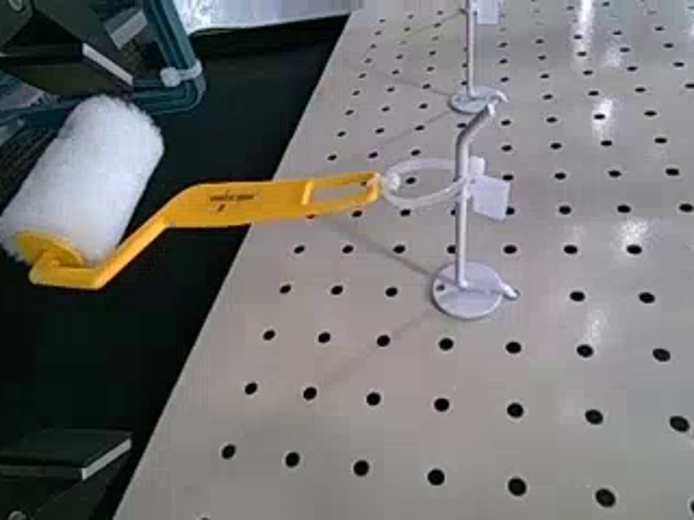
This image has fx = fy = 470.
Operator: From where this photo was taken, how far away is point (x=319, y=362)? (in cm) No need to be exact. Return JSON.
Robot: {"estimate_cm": 22}
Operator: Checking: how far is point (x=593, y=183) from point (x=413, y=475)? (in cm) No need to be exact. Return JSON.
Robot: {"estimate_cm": 19}
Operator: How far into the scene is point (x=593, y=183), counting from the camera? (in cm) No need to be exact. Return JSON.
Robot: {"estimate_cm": 26}
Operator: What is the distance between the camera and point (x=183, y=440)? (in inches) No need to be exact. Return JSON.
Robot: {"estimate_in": 8}
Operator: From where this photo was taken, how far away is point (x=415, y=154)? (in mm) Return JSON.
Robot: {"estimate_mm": 309}
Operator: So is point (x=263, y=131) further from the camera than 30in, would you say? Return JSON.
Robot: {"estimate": false}
